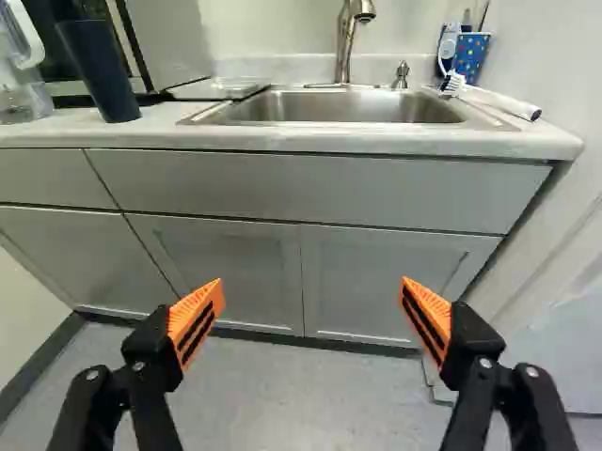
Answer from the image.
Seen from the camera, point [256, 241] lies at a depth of 570 mm.
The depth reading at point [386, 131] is 384 mm.
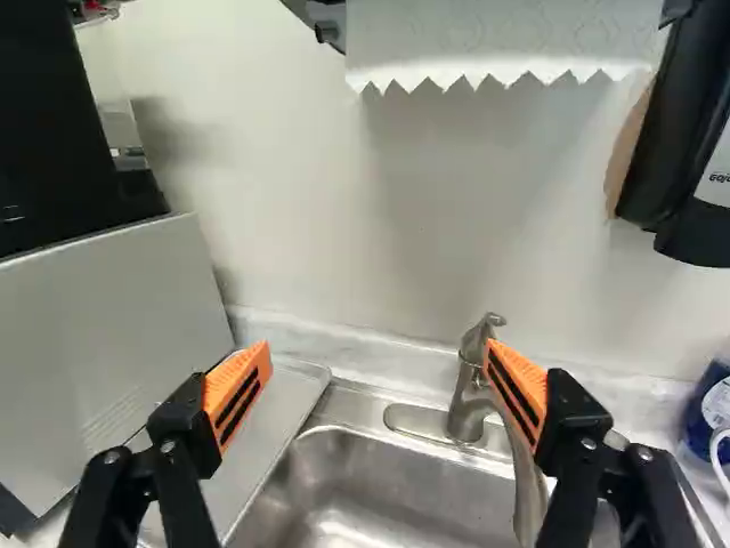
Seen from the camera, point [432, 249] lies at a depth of 444 mm.
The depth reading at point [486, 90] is 334 mm.
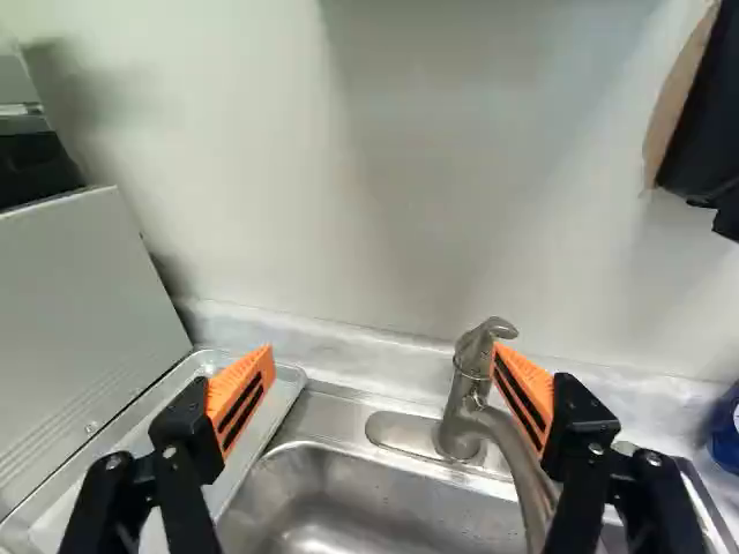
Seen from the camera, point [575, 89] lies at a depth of 249 mm.
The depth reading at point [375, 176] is 338 mm.
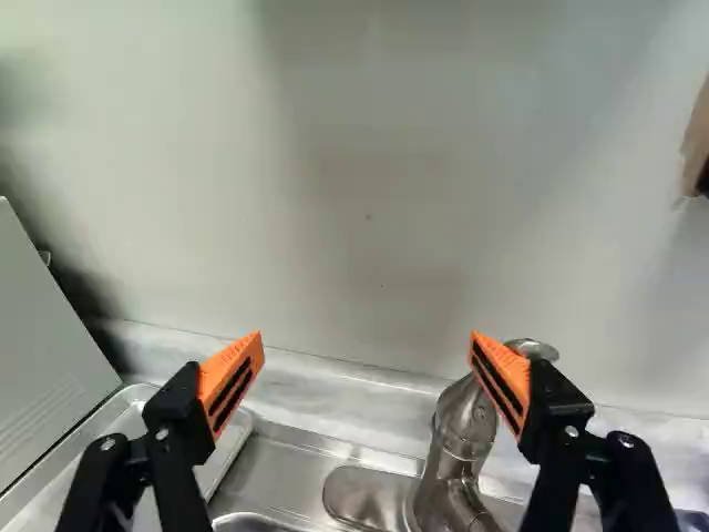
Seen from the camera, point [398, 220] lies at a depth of 253 mm.
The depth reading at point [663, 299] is 232 mm.
